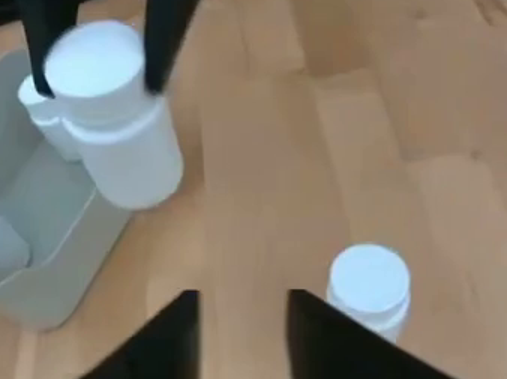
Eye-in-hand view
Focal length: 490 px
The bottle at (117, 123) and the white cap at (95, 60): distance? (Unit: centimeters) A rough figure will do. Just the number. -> 2
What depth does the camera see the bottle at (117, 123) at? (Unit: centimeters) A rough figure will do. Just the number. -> 17
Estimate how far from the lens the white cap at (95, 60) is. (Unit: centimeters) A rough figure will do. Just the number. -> 16
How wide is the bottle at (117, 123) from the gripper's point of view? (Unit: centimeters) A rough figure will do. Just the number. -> 4
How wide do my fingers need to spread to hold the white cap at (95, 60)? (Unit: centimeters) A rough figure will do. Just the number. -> 3
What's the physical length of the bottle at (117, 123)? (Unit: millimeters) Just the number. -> 71
